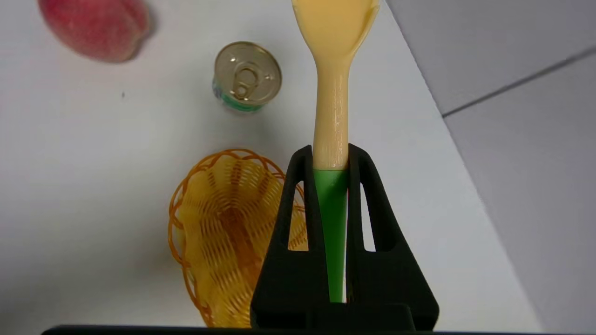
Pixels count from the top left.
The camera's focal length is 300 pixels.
Question: Point to a can, then give the depth in centimeters.
Answer: (247, 77), 29.8 cm

Question: What is the distance between the camera and the peach, in centimeters?
Answer: 22.6 cm

Question: Guess how far the spot at (502, 219) is from the lens. [centimeters]
Answer: 42.3 cm

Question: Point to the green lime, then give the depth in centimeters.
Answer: green lime not found

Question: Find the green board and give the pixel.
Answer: green board not visible

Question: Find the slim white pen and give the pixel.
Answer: no slim white pen in this image

Question: How far back from the lens is the basket, in centimeters?
Answer: 27.1 cm

